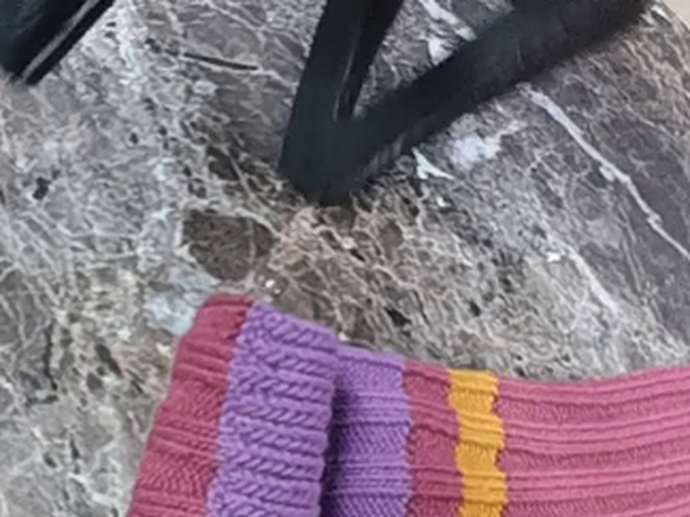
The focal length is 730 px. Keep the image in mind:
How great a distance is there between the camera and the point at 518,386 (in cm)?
13.1

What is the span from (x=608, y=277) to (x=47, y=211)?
0.399ft

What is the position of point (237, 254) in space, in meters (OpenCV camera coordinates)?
(-0.020, -0.001, 0.136)

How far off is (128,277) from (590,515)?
94 millimetres

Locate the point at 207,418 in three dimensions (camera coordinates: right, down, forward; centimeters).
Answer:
(-1.8, 2.2, 9.6)

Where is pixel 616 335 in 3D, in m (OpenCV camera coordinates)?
(0.060, 0.017, 0.153)

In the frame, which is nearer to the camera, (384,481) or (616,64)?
(384,481)

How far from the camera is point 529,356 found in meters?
0.144

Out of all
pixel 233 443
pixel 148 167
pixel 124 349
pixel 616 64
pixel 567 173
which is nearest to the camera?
pixel 233 443

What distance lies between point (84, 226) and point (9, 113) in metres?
0.033

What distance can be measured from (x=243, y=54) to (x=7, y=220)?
0.069 m

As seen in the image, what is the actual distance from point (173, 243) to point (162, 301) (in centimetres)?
1.2

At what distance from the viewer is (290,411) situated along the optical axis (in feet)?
0.323

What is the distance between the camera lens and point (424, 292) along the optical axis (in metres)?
0.145

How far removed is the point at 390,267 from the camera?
0.145m

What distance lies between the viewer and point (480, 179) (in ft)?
0.541

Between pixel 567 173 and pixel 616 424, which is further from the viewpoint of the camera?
pixel 567 173

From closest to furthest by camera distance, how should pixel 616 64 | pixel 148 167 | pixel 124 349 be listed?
pixel 124 349, pixel 148 167, pixel 616 64

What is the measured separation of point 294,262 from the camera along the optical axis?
0.457 feet

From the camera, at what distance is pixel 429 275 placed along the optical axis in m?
0.147

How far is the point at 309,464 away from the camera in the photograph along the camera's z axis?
0.098m

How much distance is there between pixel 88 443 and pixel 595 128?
0.148 meters

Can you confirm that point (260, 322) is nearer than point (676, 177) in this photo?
Yes
